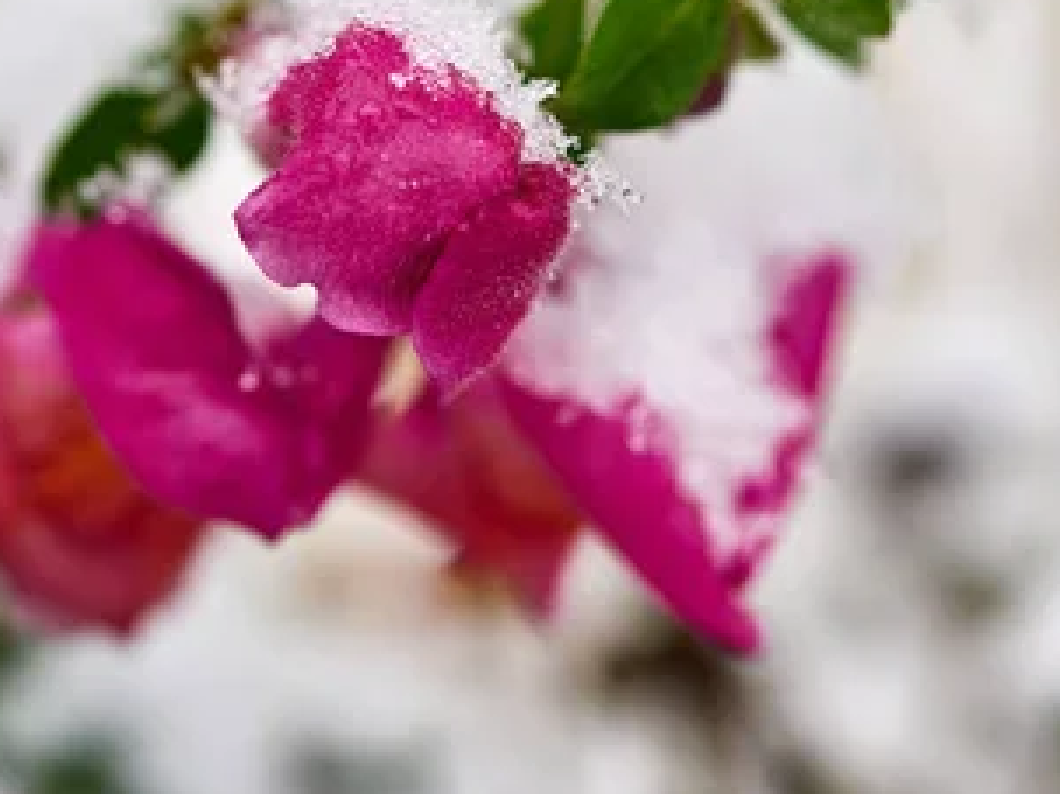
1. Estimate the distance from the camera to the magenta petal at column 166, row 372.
17.5 centimeters
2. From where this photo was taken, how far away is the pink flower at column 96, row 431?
19.1 centimeters
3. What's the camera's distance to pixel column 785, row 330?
18.5 centimeters
